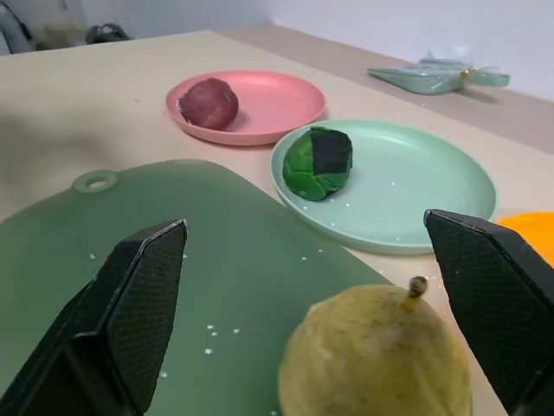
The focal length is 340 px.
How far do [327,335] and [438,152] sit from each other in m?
0.277

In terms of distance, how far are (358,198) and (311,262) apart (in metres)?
0.089

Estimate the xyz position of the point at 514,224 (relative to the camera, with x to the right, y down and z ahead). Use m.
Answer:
(0.190, 0.014, 0.266)

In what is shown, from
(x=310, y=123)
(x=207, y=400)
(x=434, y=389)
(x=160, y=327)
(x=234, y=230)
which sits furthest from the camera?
(x=310, y=123)

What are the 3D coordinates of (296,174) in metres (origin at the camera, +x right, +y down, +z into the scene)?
(0.018, -0.026, 0.273)

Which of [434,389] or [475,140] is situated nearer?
[434,389]

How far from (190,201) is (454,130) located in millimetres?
338

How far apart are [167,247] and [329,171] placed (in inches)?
7.98

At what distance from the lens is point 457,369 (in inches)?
4.27

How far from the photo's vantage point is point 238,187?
0.303m

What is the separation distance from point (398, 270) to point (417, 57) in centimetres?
53.8

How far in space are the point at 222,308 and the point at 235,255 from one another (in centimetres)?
4.4

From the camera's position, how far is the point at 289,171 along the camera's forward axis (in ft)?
0.913

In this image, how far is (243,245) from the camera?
24.6cm

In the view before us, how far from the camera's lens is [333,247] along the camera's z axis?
25.0cm

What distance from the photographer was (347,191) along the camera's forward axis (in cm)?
30.5

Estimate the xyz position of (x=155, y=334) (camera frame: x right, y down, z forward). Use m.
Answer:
(-0.026, 0.028, 0.075)

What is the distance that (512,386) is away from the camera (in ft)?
0.216

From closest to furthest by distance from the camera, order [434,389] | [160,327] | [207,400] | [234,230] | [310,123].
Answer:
1. [160,327]
2. [434,389]
3. [207,400]
4. [234,230]
5. [310,123]

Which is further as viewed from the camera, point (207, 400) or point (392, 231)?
point (392, 231)

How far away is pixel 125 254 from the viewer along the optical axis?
7.1 centimetres

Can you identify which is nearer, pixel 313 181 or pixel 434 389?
pixel 434 389

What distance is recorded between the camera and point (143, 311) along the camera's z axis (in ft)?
0.228
